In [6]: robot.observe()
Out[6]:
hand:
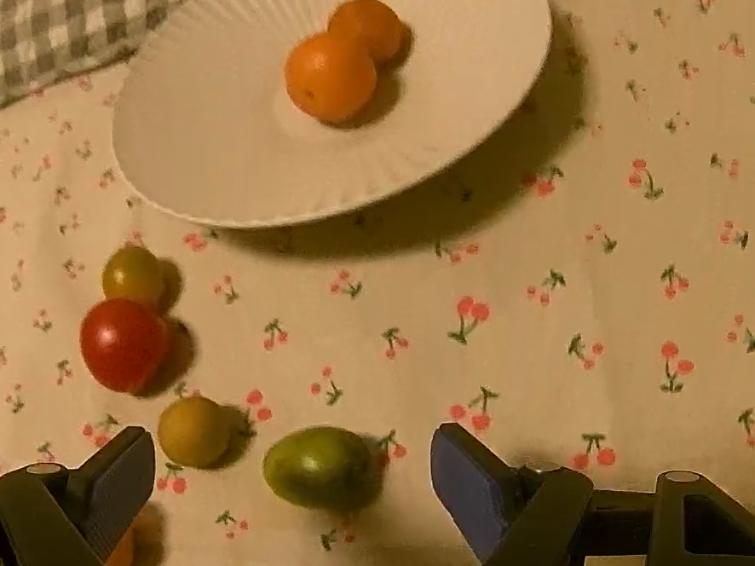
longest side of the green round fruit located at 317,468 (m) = 0.040
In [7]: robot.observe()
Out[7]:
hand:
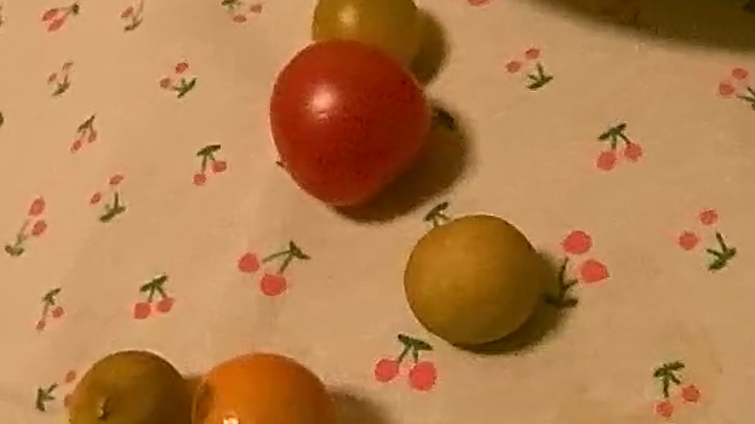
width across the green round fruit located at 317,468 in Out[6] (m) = 0.028
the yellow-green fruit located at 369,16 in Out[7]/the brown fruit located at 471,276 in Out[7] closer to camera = brown fruit
